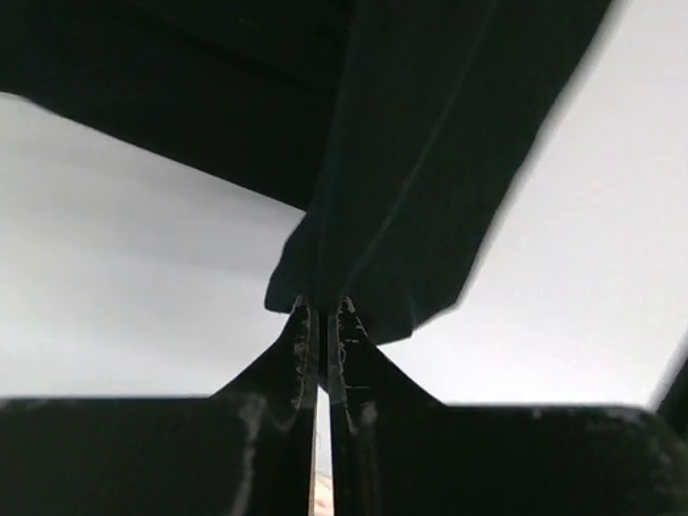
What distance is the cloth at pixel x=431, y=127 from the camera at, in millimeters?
262 mm or so.
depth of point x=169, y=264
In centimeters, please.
Its depth is about 30.3 cm.
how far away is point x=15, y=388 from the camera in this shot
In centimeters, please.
33.0 cm from the camera.
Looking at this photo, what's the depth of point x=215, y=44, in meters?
The camera is 0.247 m from point x=215, y=44.
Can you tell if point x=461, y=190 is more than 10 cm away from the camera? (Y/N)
Y
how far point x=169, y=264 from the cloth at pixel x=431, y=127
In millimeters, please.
My estimate is 168 mm.
